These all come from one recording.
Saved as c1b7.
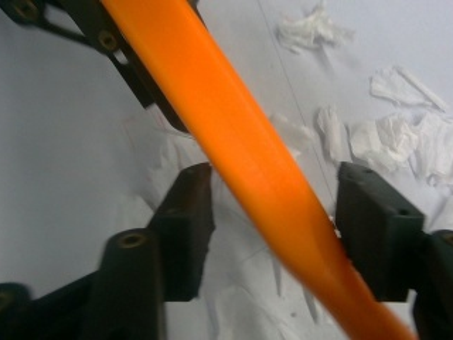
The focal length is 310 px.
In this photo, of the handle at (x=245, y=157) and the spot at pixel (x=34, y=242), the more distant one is the spot at pixel (x=34, y=242).
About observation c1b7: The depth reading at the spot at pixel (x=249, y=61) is 22 centimeters.
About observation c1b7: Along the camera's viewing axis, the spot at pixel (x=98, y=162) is 19 centimeters out.
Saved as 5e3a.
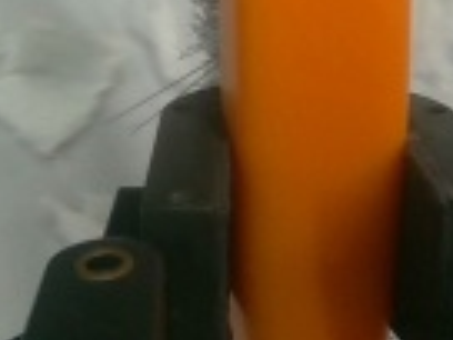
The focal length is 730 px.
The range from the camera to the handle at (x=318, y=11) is 8 centimeters.
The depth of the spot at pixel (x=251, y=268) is 9 centimeters.
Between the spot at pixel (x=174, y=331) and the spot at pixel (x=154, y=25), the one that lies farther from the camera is the spot at pixel (x=154, y=25).
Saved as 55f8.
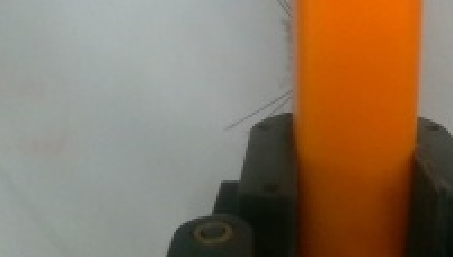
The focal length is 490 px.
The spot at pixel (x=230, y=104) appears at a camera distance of 17 centimeters.
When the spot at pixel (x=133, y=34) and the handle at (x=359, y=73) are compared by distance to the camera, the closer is the handle at (x=359, y=73).
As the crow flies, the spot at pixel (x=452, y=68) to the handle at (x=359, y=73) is 9 centimeters.
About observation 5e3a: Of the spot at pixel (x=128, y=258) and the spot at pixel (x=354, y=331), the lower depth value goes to the spot at pixel (x=128, y=258).
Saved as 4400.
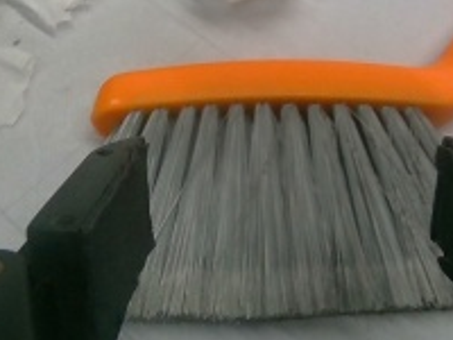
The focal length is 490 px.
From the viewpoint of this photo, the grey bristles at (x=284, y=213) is 13 centimeters away.
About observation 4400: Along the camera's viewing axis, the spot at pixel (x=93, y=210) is 7 centimeters out.
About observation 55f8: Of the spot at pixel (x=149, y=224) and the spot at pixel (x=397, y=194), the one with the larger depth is the spot at pixel (x=149, y=224).
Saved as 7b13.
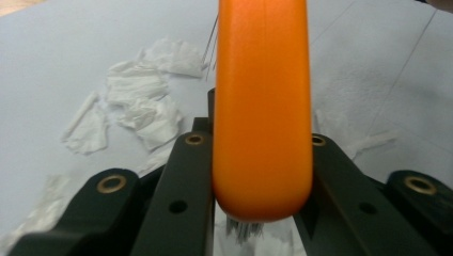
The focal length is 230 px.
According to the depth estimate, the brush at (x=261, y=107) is 6 centimeters from the camera.
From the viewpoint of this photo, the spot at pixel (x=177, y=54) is 24 centimeters away.
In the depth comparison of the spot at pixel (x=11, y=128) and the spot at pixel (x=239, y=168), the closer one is the spot at pixel (x=239, y=168).
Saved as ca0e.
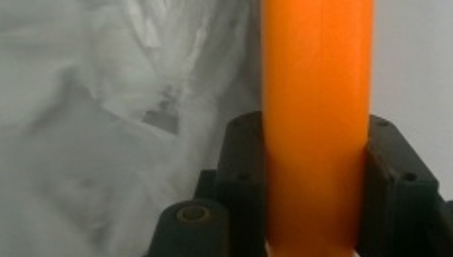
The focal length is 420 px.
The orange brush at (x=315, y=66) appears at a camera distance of 8 centimeters.
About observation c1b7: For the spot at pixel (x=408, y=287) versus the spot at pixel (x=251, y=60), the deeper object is the spot at pixel (x=251, y=60).
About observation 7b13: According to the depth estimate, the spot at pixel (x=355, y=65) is 24 centimeters from the camera.
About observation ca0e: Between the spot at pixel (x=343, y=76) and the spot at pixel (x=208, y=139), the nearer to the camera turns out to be the spot at pixel (x=343, y=76).
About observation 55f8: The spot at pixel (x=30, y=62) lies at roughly 21 centimeters from the camera.
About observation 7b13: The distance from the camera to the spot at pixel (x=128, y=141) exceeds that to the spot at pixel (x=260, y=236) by 4 centimeters.
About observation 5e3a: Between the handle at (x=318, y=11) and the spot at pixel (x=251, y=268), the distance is 3 centimeters.
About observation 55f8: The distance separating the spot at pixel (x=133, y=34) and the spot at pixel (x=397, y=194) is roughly 14 centimeters.
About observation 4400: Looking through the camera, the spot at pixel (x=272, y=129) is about 15 centimeters away.
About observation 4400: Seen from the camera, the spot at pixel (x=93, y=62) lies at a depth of 18 centimeters.
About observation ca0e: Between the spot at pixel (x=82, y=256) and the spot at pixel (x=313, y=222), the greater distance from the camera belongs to the spot at pixel (x=82, y=256).
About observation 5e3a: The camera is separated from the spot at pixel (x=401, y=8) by 8 centimeters.
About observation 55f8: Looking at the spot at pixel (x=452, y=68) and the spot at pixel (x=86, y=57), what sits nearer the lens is the spot at pixel (x=452, y=68).
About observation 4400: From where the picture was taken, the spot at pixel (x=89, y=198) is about 8 centimeters away.
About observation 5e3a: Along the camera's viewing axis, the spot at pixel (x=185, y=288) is 8 centimeters out.
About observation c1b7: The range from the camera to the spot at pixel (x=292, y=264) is 9 centimeters.
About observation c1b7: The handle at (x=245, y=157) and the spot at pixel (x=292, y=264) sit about 3 centimeters from each other.
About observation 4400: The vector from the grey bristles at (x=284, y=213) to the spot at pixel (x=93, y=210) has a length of 7 centimeters.
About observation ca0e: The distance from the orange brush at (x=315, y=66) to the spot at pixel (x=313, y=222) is 3 centimeters.
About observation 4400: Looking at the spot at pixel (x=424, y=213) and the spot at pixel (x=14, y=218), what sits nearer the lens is the spot at pixel (x=424, y=213).
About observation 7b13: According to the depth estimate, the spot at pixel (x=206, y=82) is 22 centimeters from the camera.
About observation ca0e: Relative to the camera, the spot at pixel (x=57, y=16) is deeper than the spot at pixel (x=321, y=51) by 7 centimeters.
